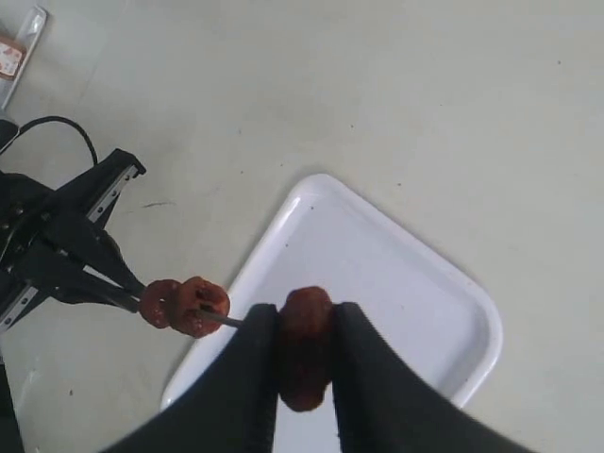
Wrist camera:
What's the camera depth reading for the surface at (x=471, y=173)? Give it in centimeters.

30.0

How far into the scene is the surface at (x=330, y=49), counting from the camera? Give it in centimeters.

40.8

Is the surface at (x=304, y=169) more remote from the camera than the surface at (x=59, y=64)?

No

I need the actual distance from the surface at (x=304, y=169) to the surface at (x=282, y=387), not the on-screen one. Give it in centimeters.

29.3

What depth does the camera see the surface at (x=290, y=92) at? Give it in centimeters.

42.7

